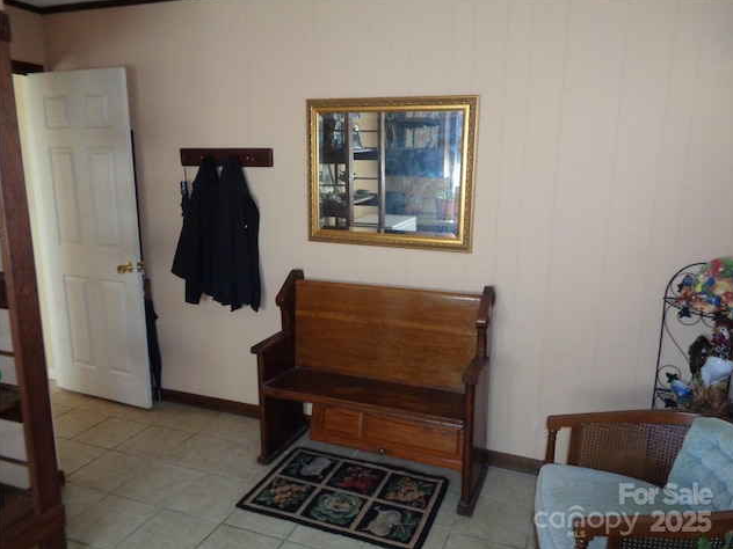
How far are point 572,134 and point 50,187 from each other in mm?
2991

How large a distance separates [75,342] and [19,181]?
1.99m

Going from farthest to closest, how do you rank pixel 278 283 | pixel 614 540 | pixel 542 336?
pixel 278 283 → pixel 542 336 → pixel 614 540

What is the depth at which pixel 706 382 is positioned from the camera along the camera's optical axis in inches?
84.3

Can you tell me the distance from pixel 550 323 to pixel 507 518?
35.4 inches

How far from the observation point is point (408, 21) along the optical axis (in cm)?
258

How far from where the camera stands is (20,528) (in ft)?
6.15

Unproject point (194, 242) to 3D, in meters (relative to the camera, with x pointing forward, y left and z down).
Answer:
(3.05, 0.95, -0.18)

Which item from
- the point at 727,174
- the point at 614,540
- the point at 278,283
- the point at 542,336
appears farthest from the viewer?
the point at 278,283

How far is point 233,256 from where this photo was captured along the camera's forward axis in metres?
3.01

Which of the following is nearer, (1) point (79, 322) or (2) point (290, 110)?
(2) point (290, 110)

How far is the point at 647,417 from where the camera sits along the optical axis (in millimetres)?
1998

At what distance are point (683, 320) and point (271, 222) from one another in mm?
2078

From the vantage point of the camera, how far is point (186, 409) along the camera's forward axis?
348 cm

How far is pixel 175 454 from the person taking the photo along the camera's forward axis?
2932mm

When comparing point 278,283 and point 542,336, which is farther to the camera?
point 278,283

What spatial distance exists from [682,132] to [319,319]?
6.15 ft

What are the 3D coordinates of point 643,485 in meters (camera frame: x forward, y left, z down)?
(1.93, -0.97, 0.74)

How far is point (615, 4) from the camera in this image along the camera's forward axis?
7.43 ft

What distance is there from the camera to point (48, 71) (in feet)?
11.2

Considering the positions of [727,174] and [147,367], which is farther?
[147,367]

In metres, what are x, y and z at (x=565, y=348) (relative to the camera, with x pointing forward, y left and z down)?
(2.60, -0.94, 0.35)

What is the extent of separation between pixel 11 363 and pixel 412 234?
5.94 feet
